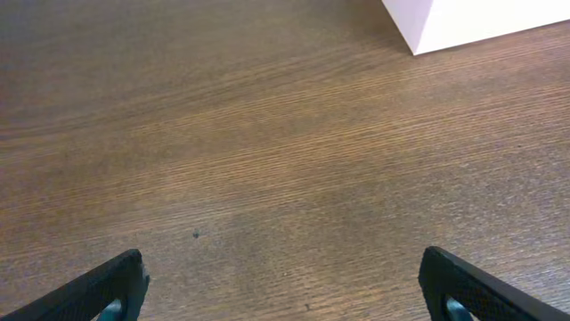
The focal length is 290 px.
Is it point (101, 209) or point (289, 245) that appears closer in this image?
point (289, 245)

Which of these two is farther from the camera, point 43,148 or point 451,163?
point 43,148

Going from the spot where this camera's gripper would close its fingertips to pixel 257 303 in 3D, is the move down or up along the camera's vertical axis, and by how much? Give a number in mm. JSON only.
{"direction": "down", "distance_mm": 50}

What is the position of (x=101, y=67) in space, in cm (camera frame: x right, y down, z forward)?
(-18.9, -9.7, 29.5)

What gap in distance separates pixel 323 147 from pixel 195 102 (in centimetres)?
12.1

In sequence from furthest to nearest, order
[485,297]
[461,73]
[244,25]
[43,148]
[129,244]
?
1. [244,25]
2. [43,148]
3. [461,73]
4. [129,244]
5. [485,297]

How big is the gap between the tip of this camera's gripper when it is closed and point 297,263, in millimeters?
88

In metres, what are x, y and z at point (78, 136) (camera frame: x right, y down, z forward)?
(-0.182, -0.022, 0.252)

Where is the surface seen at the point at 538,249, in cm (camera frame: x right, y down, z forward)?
(14.5, 5.0, 16.4)

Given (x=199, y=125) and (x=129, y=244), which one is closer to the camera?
(x=129, y=244)

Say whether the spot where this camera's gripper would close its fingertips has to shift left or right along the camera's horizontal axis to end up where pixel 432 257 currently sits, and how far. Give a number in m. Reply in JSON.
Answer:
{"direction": "right", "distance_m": 0.046}

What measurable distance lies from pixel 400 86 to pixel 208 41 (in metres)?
0.19

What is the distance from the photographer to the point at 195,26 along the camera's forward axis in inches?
12.10

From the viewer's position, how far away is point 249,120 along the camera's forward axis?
0.24 meters

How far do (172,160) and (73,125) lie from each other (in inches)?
4.48

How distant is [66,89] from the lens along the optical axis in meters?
0.29

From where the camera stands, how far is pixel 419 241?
175 millimetres

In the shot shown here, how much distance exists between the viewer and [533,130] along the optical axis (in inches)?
7.84

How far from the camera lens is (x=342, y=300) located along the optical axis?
0.542 ft

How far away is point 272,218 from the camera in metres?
0.19

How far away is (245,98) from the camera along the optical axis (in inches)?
9.75

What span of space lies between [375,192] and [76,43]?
35.7cm

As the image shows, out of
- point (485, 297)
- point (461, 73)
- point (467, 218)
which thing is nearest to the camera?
point (485, 297)

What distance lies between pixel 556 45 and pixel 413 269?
22.2 centimetres

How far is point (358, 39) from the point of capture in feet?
0.87

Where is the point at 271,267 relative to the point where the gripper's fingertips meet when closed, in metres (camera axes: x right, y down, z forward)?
(-0.008, 0.032, 0.083)

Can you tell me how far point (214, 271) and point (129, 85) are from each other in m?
0.20
